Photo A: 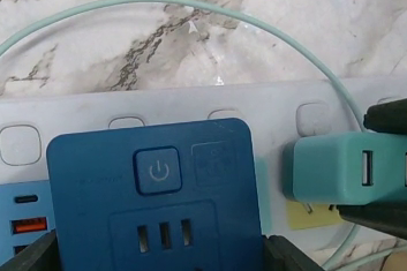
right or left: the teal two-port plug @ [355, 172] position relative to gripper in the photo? right
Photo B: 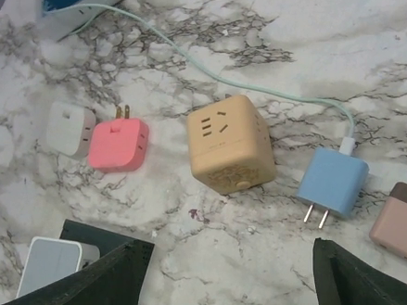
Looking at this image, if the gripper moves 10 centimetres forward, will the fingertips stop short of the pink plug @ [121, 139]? yes
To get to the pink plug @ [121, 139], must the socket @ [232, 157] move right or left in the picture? left
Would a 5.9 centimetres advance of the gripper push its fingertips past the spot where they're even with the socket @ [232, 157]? no
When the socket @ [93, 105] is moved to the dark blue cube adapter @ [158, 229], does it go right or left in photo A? right
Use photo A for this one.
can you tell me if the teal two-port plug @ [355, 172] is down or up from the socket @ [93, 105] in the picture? down
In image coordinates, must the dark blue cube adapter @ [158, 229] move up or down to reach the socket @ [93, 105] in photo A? up
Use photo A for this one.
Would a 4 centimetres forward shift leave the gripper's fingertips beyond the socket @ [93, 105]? no
